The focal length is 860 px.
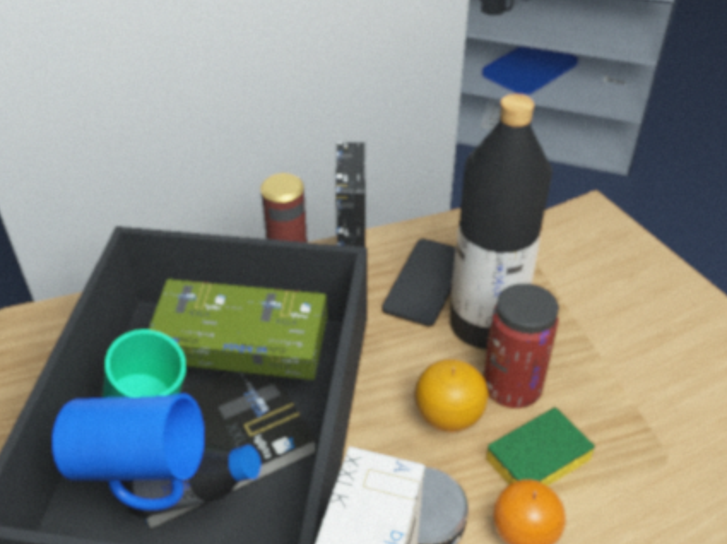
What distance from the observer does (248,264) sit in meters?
0.998

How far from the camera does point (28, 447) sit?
804 mm

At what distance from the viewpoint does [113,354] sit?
33.38 inches

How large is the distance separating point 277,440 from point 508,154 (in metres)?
0.374

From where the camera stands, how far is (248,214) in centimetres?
140.6

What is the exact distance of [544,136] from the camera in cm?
250.8

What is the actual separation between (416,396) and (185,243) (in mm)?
319

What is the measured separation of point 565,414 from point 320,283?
309 mm

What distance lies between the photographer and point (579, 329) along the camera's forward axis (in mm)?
1042

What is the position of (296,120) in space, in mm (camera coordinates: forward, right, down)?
(1335, -105, -236)

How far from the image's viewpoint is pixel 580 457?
0.888 m

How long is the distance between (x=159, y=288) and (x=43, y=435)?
0.869 feet

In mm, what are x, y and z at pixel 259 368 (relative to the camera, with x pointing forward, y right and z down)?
(890, -109, 101)

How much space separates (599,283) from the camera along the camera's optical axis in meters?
1.099
